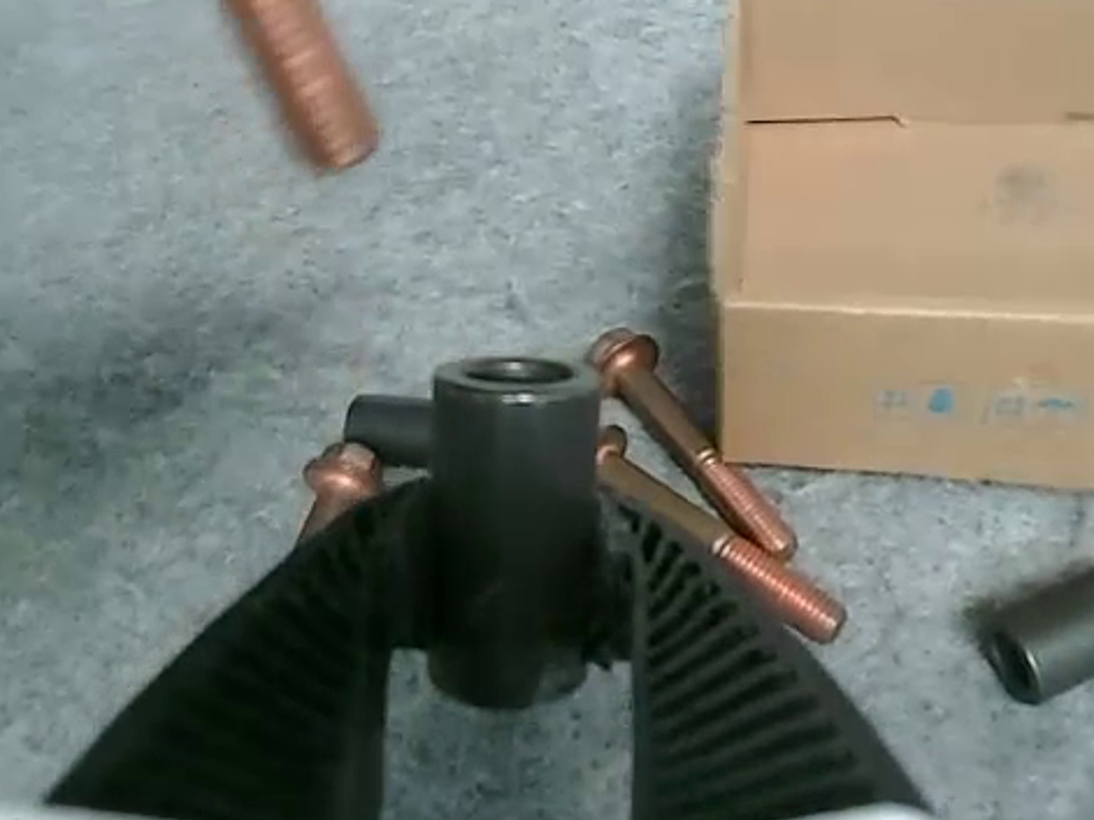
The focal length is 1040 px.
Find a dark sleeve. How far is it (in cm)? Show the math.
Location: (379, 430)
Opposite edges: (387, 396), (387, 463)
Apparent size = 463 - 396 = 67 px
Physical size: about 1.7 cm
Depth = focal length * physical size / apparent size = 1040 * 1.7 / 67 = 26.4 cm
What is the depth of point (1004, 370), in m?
0.211
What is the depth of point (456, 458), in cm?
10.5
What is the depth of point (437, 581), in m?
0.111
